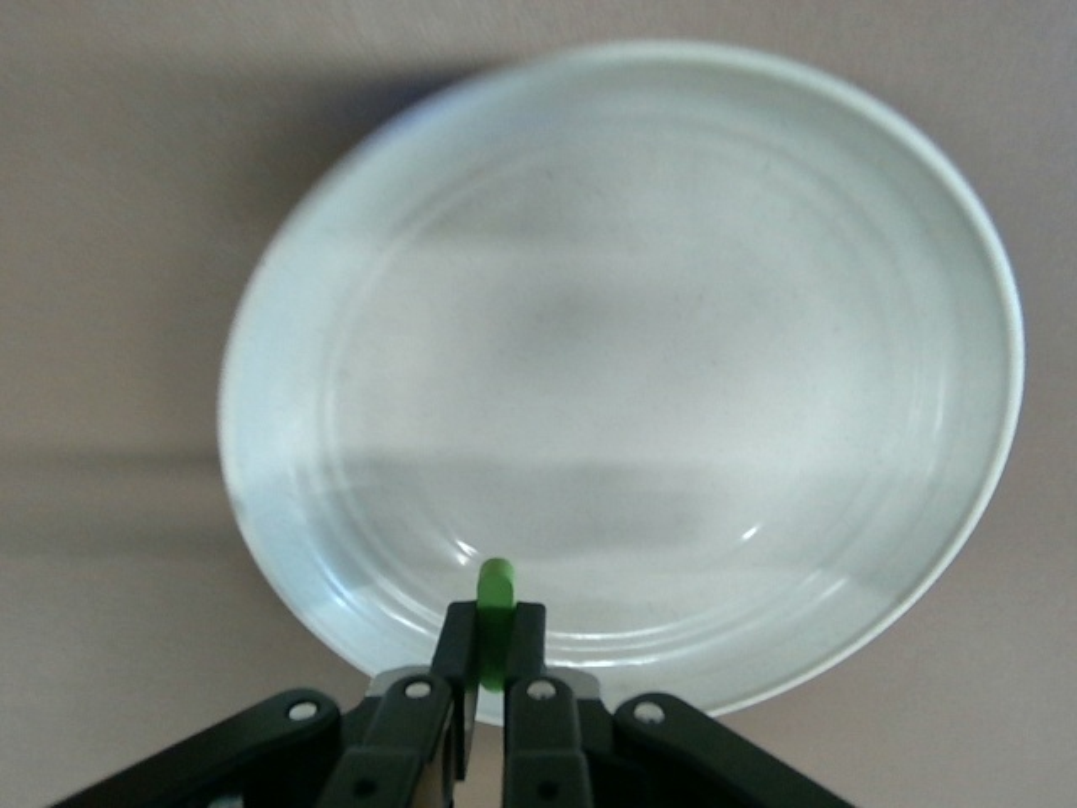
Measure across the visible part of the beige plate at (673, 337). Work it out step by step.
True size ≈ 18.6 cm
Opposite edges: (235, 323), (1017, 415)
Apparent size = sqrt((1017 - 235)^2 + (415 - 323)^2) = 787 px
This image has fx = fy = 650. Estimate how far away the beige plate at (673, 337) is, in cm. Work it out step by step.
Distance from the camera = focal length * true size / apparent size = 650 * 18.6 / 787 = 15.4 cm
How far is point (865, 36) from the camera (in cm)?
14.2
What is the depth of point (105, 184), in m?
0.149
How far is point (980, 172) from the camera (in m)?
0.157
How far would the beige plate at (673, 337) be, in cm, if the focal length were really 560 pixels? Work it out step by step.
Distance from the camera = focal length * true size / apparent size = 560 * 18.6 / 787 = 13.2 cm
